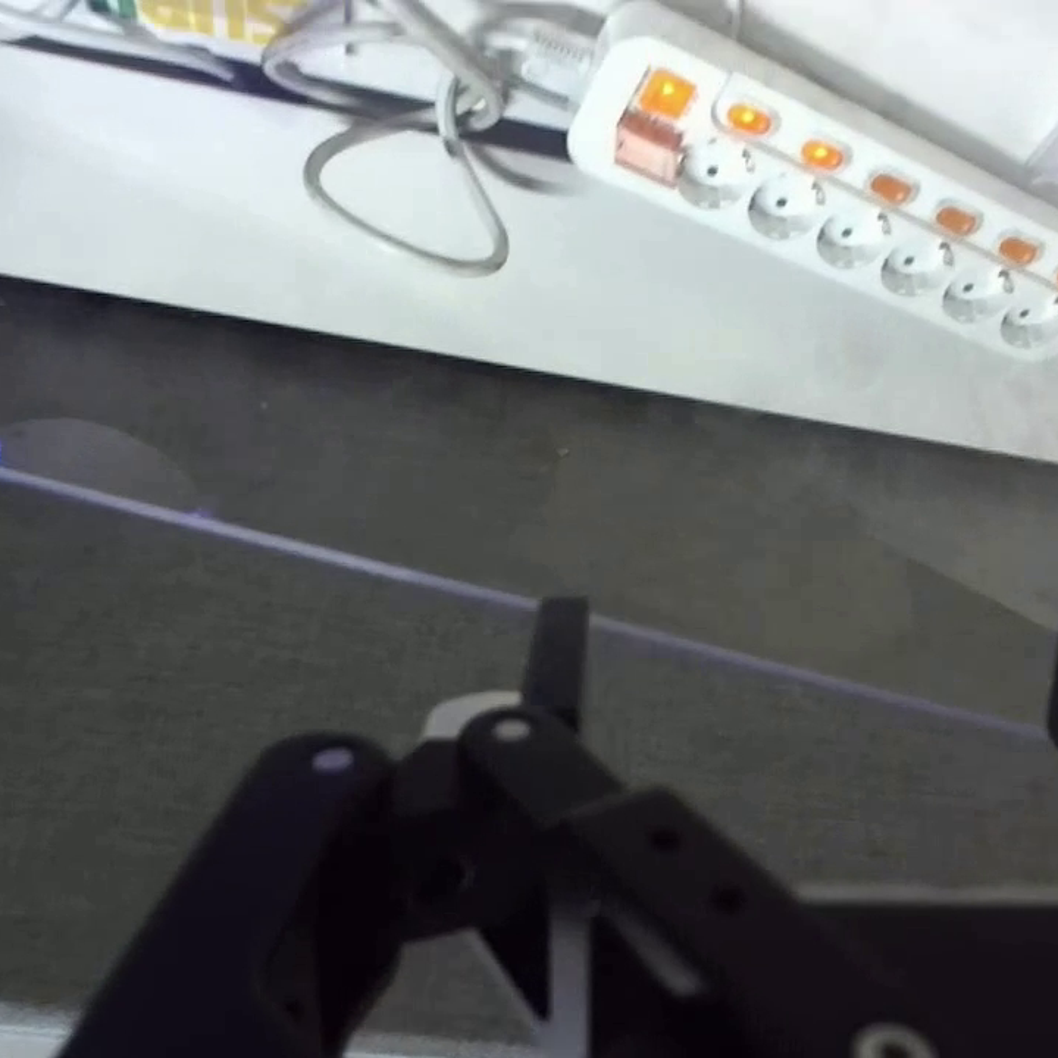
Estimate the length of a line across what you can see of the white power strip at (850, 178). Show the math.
Real span: about 8.1 cm
Edge pixels: (807, 268), (879, 119)
Span in the image = sqrt((879 - 807)^2 + (268 - 119)^2) = 165 px
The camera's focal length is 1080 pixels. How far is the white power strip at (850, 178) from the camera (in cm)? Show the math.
Depth = focal length * real span / span in the image = 1080 * 8.1 / 165 = 53.0 cm
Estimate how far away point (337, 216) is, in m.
0.610
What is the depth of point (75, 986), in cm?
46.1
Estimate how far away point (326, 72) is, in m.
0.534
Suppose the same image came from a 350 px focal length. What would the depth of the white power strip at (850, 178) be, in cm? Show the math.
Depth = focal length * real span / span in the image = 350 * 8.1 / 165 = 17.2 cm
